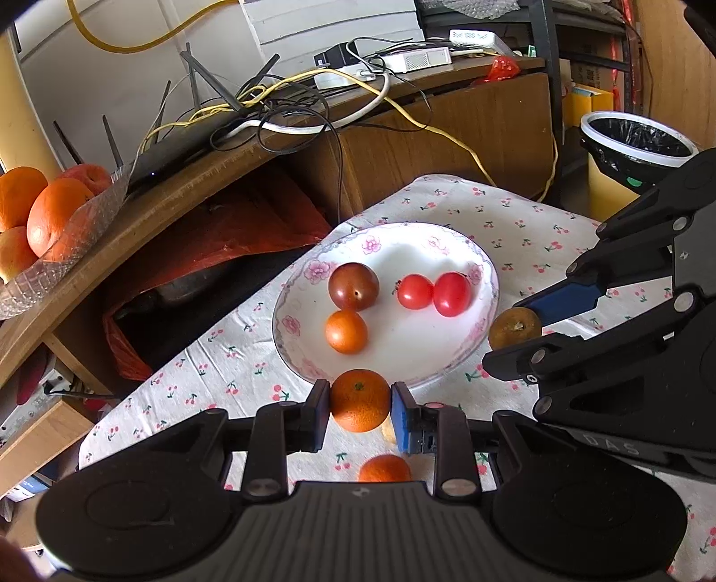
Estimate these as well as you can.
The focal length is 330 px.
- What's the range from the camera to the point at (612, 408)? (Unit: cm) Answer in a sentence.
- The depth of the point at (612, 408) is 6.8 centimeters.
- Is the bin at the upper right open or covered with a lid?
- Open
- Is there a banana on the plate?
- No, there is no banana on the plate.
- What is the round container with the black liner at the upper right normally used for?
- Holding rubbish
